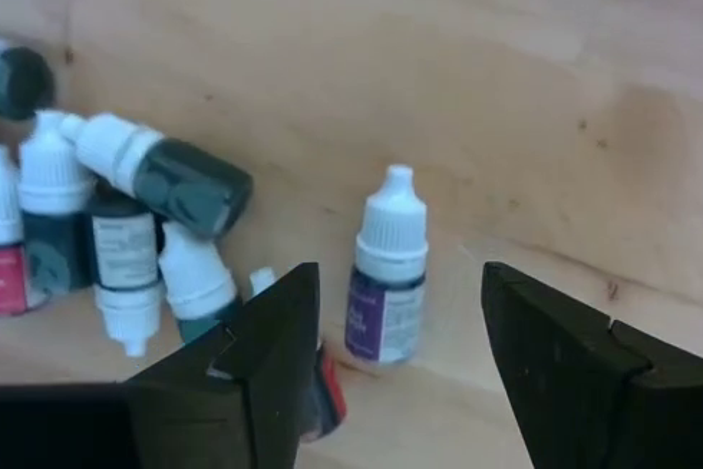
In the eye-in-hand camera, the up/down gap between the gripper's aim and the purple-labelled vial at pixel (383, 263) is 0.2in up.
